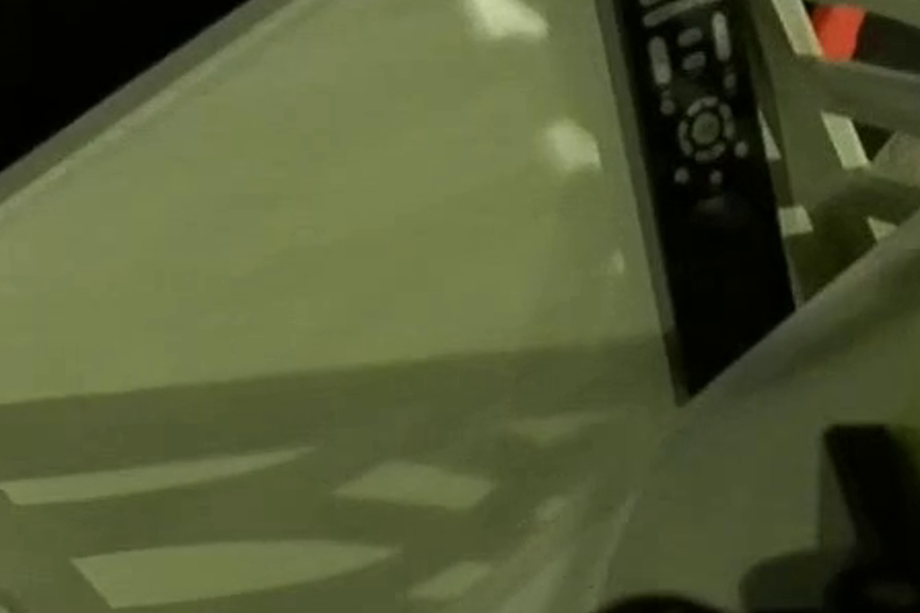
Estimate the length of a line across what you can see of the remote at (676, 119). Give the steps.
Actual size: about 5.3 cm
Opposite edges: (630, 129), (757, 103)
Size in the image = sqrt((757 - 630)^2 + (129 - 103)^2) = 130 px
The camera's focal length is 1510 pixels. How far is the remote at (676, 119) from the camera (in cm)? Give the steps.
Depth = focal length * actual size / size in the image = 1510 * 5.3 / 130 = 61.6 cm
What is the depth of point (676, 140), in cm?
59.8
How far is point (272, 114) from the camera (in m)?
0.553
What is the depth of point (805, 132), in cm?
62.0
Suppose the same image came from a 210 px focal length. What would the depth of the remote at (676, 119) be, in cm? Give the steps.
Depth = focal length * actual size / size in the image = 210 * 5.3 / 130 = 8.6 cm
